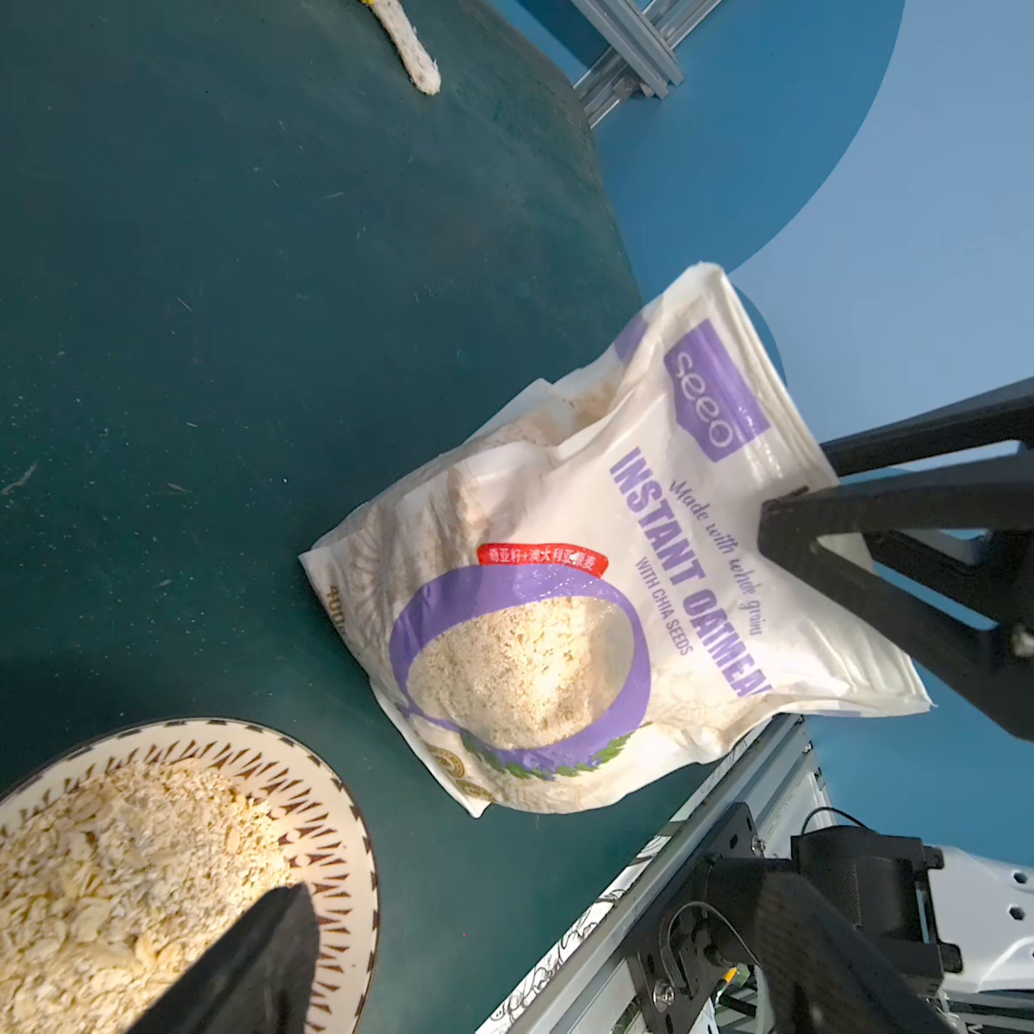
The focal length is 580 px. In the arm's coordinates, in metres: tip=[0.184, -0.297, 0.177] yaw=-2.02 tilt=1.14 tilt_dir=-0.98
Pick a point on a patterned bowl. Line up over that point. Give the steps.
Patterned bowl: pixel (277, 769)
Going straight down, the gripper lands at: (228, 865)
Offset right in the picture ≈ 0.007 m
Offset up in the picture ≈ 0.024 m
Picture right, in the arm's axes = (cos(yaw), sin(yaw)) = (cos(-2.02), sin(-2.02)) = (-0.434, -0.901)
Picture up, in the arm's axes = (-sin(yaw), cos(yaw)) = (0.901, -0.434)
Move = offset right × picture right + offset up × picture up = 0.007 × (-0.434, -0.901) + 0.024 × (0.901, -0.434) = (0.019, -0.017) m
Goal = tip + move = (0.184, -0.297) + (0.019, -0.017) = (0.203, -0.314) m
Length of the move = √(0.019² + (-0.017)²) = 0.025 m
Lined up already (within 0.02 m)? 0.025 ≥ 0.02, so no
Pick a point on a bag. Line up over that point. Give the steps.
Bag: pixel (576, 630)
Going straight down, the gripper lands at: (228, 865)
Offset right in the picture ≈ 0.058 m
Offset up in the picture ≈ 0.061 m
Picture right, in the arm's axes = (cos(yaw), sin(yaw)) = (cos(-2.02), sin(-2.02)) = (-0.434, -0.901)
Picture up, in the arm's axes = (-sin(yaw), cos(yaw)) = (0.901, -0.434)
Move = offset right × picture right + offset up × picture up = 0.058 × (-0.434, -0.901) + 0.061 × (0.901, -0.434) = (0.030, -0.079) m
Goal = tip + move = (0.184, -0.297) + (0.030, -0.079) = (0.214, -0.376) m
Length of the move = √(0.030² + (-0.079)²) = 0.085 m
Lined up already (within 0.02 m)? 0.085 ≥ 0.02, so no
